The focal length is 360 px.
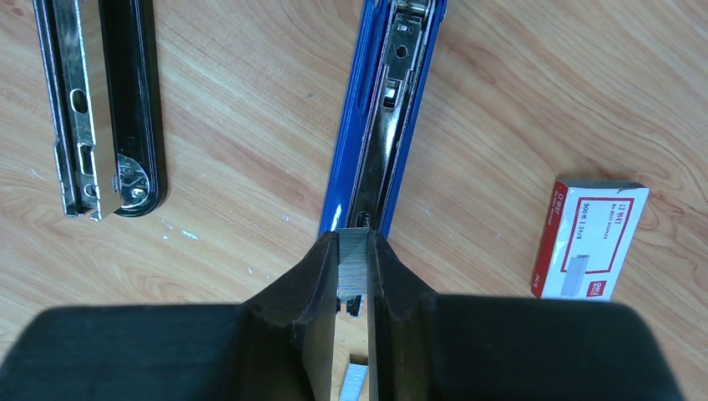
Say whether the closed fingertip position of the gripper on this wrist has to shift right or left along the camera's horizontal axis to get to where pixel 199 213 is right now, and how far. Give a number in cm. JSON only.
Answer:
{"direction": "left", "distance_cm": 7.3}

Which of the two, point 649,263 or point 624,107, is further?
point 649,263

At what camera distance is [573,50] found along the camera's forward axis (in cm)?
15.7

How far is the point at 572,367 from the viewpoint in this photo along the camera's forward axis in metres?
0.03

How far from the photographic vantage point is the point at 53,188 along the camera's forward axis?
0.18 metres

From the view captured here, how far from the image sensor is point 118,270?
20.2 cm

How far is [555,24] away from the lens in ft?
0.50

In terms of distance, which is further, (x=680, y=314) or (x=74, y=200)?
(x=680, y=314)

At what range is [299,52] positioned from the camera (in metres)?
0.16

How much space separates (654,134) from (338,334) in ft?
0.65

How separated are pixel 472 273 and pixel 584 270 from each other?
0.06 m

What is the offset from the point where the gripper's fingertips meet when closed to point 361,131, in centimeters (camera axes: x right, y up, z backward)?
(1.0, 4.6, -0.3)

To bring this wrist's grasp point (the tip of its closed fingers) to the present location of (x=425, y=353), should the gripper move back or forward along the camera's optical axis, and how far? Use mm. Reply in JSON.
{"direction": "back", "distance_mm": 112}

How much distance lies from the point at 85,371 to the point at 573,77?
194mm

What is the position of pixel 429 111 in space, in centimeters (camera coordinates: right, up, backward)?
(3.7, 4.1, -16.7)

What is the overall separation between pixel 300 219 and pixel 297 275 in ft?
0.31

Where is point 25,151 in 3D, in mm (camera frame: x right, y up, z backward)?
(-160, 23, -175)

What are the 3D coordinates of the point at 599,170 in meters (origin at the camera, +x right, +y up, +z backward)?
(0.126, 0.014, -0.180)

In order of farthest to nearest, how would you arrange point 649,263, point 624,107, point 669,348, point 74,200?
1. point 669,348
2. point 649,263
3. point 624,107
4. point 74,200

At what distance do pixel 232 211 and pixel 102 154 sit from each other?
64 millimetres

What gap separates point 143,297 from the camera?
21.0cm

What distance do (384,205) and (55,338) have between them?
13.1cm

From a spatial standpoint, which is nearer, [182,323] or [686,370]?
[182,323]

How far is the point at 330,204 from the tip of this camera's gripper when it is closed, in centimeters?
2.8

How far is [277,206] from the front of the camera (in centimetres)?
18.7

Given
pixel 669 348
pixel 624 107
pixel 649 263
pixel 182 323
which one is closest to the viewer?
pixel 182 323

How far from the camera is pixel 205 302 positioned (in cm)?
21.1
